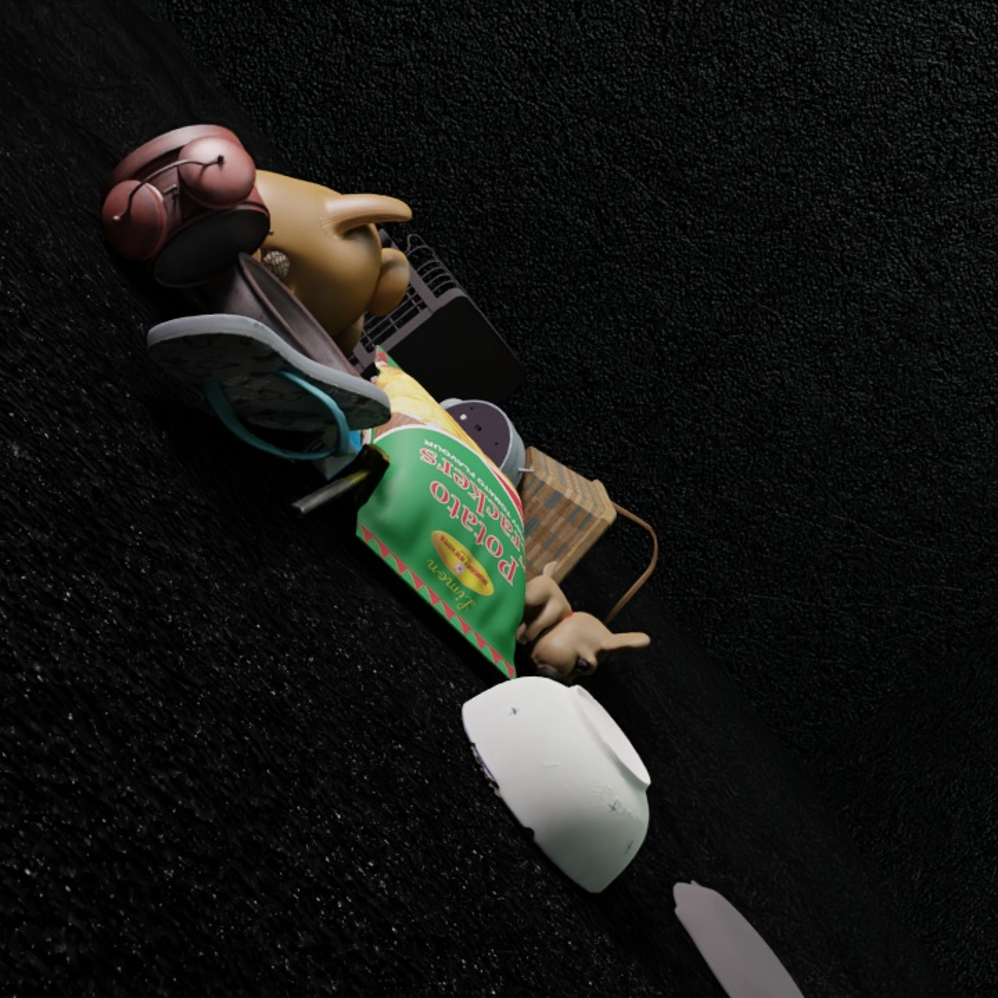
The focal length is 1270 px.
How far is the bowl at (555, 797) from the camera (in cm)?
85.5
